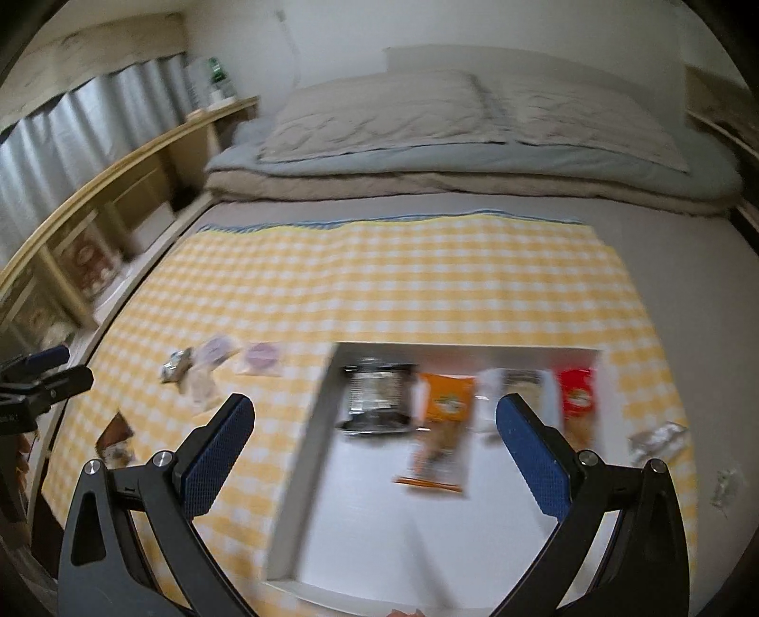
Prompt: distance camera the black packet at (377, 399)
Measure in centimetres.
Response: I'd say 29.1 centimetres.

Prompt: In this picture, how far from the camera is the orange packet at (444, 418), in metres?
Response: Looks like 0.269 metres.

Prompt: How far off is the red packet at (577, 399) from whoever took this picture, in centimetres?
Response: Looks like 24.8 centimetres.

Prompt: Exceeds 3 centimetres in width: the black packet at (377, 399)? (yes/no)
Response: yes

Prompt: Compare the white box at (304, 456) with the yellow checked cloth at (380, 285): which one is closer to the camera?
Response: Going with the white box.

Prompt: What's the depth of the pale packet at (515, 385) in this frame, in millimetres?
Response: Estimated at 275 millimetres.

